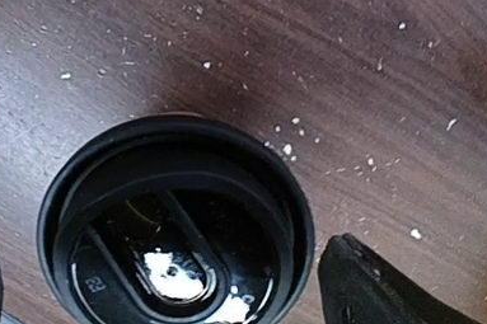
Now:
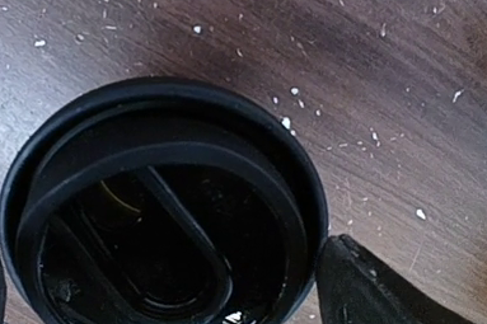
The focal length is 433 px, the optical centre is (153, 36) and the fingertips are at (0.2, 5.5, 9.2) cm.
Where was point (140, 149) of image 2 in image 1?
[159, 176]
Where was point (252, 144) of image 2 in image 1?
[251, 174]
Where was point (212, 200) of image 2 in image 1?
[216, 219]
